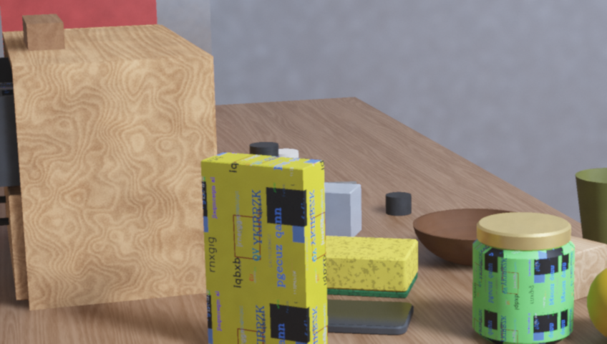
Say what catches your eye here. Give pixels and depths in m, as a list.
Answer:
- jar (523,279): 1.082 m
- cap (398,203): 1.555 m

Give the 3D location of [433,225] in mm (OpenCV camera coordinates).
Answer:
(141, 58, 1408)

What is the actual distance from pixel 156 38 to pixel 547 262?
0.536 meters

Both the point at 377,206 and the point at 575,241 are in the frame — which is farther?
the point at 377,206

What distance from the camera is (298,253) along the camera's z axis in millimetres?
1060

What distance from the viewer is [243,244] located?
1083mm

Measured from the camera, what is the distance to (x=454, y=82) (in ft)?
15.302

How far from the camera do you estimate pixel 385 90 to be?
4.741m

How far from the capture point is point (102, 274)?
4.086 ft

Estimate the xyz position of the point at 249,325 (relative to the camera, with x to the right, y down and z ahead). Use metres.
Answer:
(-0.046, 0.130, 1.096)

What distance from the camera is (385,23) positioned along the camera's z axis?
468.9 cm

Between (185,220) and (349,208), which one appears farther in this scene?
(349,208)

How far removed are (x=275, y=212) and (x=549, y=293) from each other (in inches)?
9.47

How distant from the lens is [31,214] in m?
1.217

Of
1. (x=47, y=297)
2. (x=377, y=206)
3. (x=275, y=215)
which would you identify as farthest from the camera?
(x=377, y=206)

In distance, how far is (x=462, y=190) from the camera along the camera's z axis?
1685 mm

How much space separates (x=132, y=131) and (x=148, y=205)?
0.074 meters

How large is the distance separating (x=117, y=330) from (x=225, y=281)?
0.135 m
